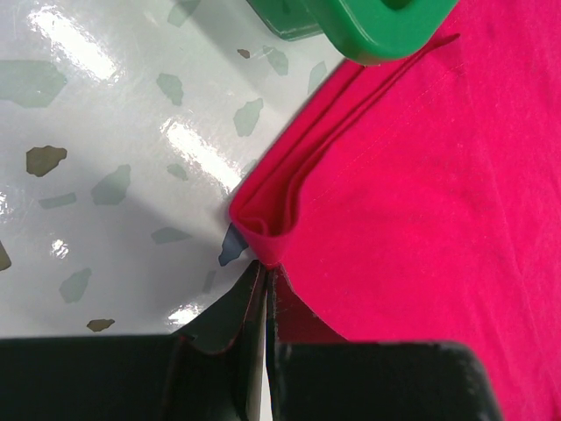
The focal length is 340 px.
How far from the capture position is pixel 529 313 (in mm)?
280

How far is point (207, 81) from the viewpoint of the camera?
126 millimetres

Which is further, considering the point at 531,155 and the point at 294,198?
the point at 531,155

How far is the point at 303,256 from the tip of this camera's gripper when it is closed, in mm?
22

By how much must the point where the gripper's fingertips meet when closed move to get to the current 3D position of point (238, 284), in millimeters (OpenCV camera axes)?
(-8, -1, -34)

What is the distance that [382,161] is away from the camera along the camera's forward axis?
0.564ft

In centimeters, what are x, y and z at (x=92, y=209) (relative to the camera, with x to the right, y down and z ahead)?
(-6.8, -0.1, 11.8)

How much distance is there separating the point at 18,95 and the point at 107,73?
0.086 ft

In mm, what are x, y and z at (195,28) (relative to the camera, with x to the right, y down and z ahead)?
(-32, -66, 121)

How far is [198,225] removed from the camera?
5.40 inches

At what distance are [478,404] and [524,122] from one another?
24.8 centimetres

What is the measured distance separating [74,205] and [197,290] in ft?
0.187

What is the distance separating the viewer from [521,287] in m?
0.265

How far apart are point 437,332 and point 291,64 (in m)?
0.192

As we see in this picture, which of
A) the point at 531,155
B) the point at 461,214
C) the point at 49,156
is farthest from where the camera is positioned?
the point at 531,155

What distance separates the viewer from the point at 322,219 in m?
0.162

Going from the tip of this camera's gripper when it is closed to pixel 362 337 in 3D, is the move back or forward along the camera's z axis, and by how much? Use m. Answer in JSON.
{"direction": "forward", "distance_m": 0.045}

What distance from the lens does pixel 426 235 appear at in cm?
19.9

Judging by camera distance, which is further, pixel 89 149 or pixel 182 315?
pixel 182 315

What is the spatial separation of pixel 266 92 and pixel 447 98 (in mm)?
107

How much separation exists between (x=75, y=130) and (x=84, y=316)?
2.63 inches

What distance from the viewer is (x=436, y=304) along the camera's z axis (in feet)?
0.717

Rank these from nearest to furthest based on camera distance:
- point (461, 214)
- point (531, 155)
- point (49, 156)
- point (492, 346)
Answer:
point (49, 156) < point (461, 214) < point (531, 155) < point (492, 346)

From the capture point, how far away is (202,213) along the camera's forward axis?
137 millimetres

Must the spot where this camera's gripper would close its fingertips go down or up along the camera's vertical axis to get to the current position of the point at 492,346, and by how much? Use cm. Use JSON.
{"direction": "down", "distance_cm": 8.0}

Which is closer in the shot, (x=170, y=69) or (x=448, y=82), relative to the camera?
(x=170, y=69)

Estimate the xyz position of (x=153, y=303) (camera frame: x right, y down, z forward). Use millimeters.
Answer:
(-53, 36, 136)
